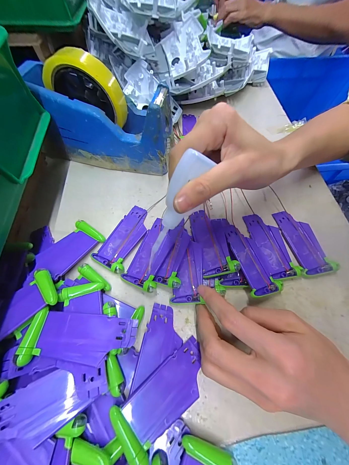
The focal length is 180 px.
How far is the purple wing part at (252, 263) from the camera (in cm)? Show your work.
Opposite edges: (224, 221), (280, 291)
Real size ≈ 10.5 cm
Size in pixels = √((280 - 224)² + (291 - 221)²) = 90 px
Distance from the camera = focal length × real size / size in pixels = 180 × 10.5 / 90 = 21.0 cm
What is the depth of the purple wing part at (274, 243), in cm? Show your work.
Opposite edges: (251, 214), (287, 278)
Real size ≈ 9.3 cm
Size in pixels = √((287 - 251)² + (278 - 214)²) = 73 px
Distance from the camera = focal length × real size / size in pixels = 180 × 9.3 / 73 = 22.9 cm
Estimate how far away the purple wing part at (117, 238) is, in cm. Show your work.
Opposite edges: (143, 209), (105, 266)
Real size ≈ 8.8 cm
Size in pixels = √((143 - 105)² + (266 - 209)²) = 69 px
Distance from the camera = focal length × real size / size in pixels = 180 × 8.8 / 69 = 23.0 cm
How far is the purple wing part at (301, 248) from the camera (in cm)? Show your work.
Opposite edges: (279, 212), (325, 274)
Real size ≈ 9.9 cm
Size in pixels = √((325 - 279)² + (274 - 212)²) = 77 px
Distance from the camera = focal length × real size / size in pixels = 180 × 9.9 / 77 = 23.1 cm
